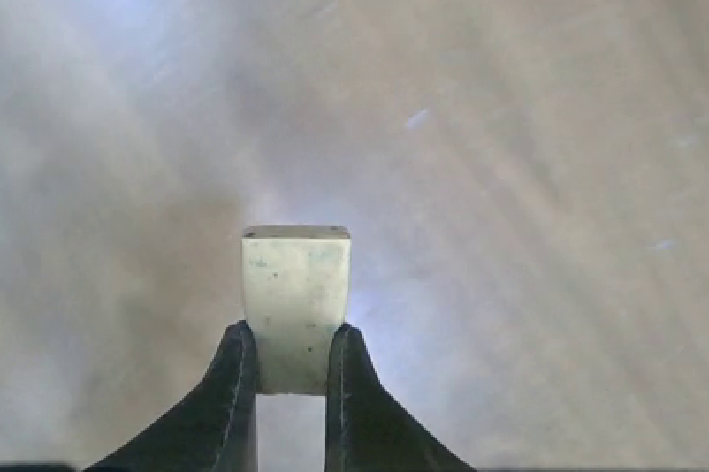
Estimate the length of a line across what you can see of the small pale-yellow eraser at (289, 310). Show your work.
Physical size ≈ 2.0 cm
Opposite edges: (244, 310), (347, 310)
Apparent size = 347 − 244 = 103 px
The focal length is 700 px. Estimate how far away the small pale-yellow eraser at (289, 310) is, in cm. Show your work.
Distance from the camera = focal length × physical size ÷ apparent size = 700 × 2.0 ÷ 103 = 13.6 cm
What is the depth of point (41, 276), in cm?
20.0
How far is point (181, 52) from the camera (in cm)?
20.3
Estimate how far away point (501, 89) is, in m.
0.227
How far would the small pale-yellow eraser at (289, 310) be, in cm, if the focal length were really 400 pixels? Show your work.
Distance from the camera = focal length × physical size ÷ apparent size = 400 × 2.0 ÷ 103 = 7.8 cm
